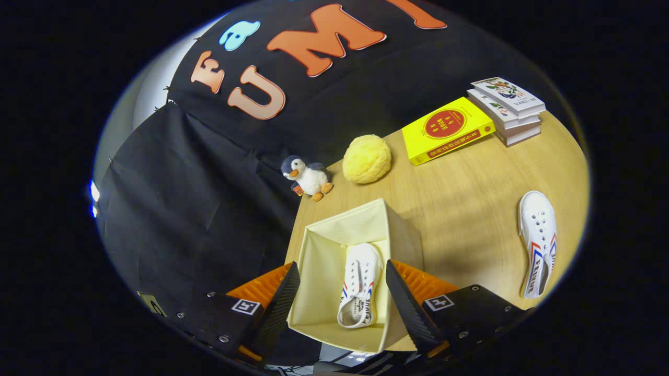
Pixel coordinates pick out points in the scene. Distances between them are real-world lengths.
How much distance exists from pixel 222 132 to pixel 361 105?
827 mm

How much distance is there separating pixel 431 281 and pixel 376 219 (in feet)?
0.614

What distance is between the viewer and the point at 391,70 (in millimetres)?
447

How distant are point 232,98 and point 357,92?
631 mm

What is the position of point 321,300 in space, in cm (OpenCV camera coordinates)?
(-4.0, 25.7, 29.7)

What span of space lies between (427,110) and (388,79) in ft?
0.722

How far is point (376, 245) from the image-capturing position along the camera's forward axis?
14.19 inches

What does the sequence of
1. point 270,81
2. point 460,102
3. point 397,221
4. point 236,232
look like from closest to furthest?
point 397,221
point 460,102
point 270,81
point 236,232

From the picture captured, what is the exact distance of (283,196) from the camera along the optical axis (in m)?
1.092

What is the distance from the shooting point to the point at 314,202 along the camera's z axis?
2.423 ft

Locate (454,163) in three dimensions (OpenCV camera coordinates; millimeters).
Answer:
(298, -93, 368)

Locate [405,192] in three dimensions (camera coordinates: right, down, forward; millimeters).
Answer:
(176, -8, 438)

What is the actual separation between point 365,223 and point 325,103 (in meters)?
0.615

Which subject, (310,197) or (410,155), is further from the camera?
(310,197)

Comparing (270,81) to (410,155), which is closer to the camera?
(410,155)

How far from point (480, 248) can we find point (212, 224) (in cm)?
104.6

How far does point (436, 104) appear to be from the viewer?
521mm

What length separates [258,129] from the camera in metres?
0.797

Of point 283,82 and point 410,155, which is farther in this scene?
point 283,82

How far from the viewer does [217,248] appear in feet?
2.214

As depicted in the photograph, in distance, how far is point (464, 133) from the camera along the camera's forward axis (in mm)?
318

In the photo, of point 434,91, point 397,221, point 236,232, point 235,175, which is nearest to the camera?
point 397,221

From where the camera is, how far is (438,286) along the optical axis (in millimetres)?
87
